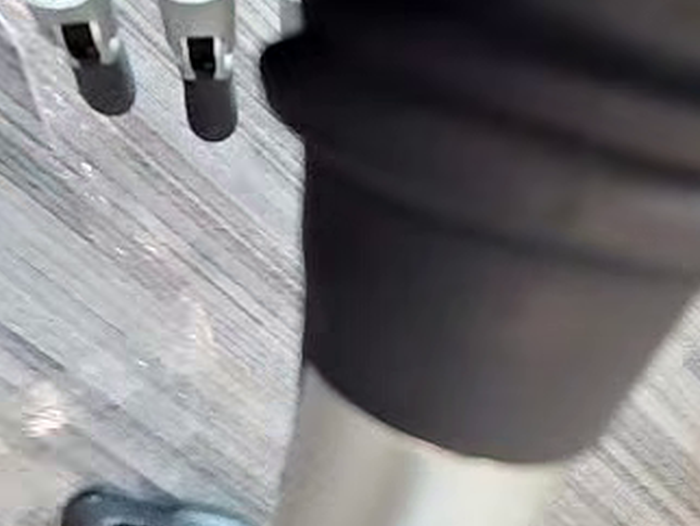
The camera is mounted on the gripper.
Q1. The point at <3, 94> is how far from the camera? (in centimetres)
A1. 50.1

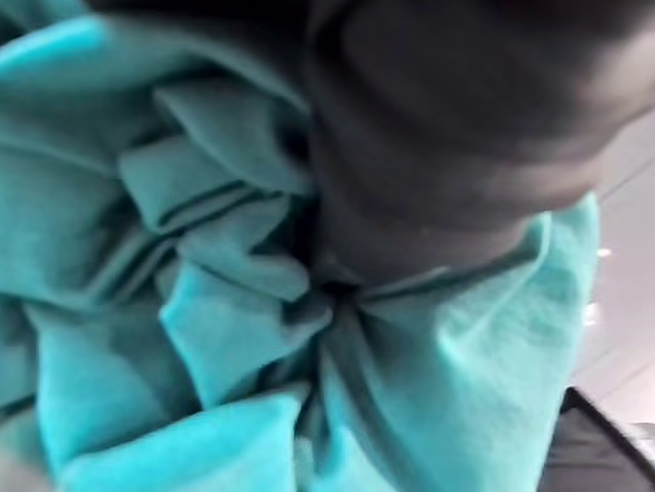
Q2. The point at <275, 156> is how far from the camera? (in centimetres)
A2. 7.4

